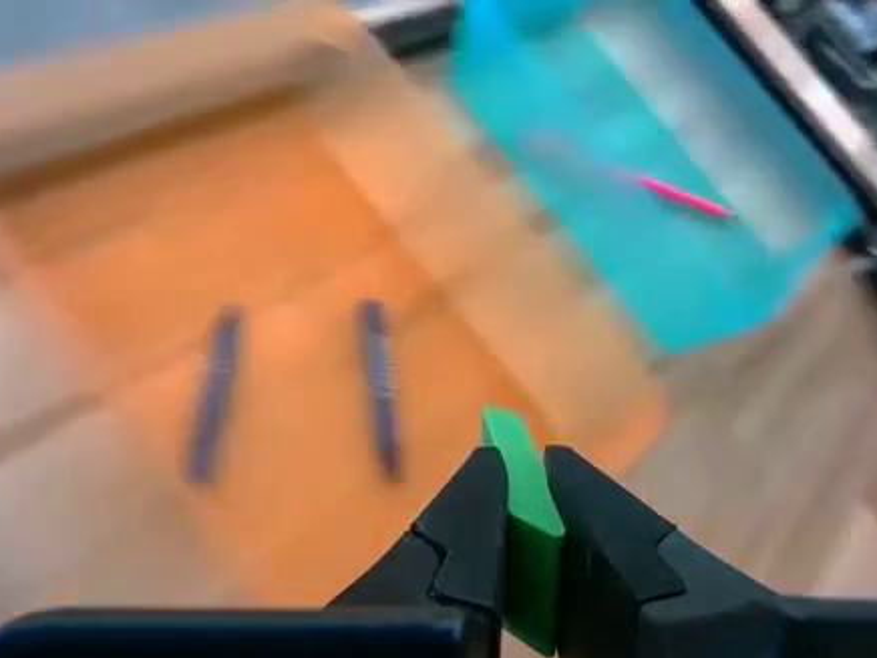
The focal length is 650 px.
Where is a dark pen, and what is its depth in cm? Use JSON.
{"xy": [373, 324], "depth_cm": 32.0}
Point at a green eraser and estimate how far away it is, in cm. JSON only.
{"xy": [534, 536], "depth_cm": 8.2}
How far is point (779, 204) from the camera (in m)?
0.508
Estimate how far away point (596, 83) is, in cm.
48.6
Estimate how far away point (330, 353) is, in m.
0.308
